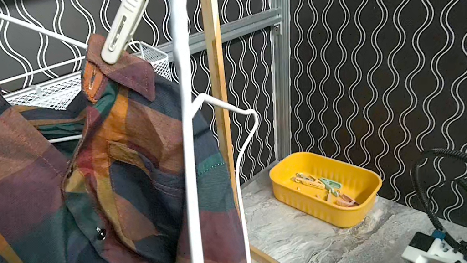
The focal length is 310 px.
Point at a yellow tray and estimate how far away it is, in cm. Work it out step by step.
Pixel: (360, 182)
Opposite edges: (272, 168), (373, 205)
Apparent size = √((373 − 272)² + (205 − 168)²) = 108 px
True size ≈ 25.7 cm
Depth = focal length × true size / apparent size = 310 × 25.7 / 108 = 73.8 cm
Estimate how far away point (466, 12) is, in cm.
53.3
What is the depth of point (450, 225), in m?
0.655
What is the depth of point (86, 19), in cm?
51.0
